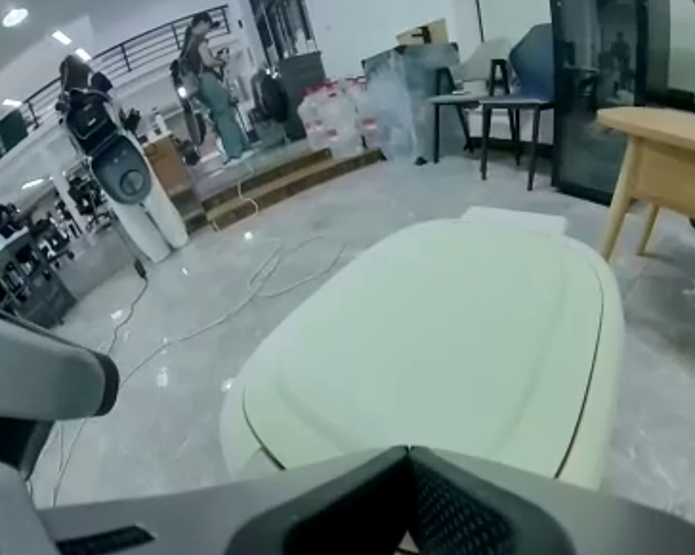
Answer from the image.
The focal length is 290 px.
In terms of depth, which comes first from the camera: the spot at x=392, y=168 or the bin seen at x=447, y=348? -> The bin seen at x=447, y=348
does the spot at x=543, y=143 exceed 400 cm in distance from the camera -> No
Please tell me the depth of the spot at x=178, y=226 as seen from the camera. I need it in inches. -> 81 in
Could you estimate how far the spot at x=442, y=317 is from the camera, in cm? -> 14 cm
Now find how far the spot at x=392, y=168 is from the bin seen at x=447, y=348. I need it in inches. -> 83 in
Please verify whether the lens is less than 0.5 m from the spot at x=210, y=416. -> No
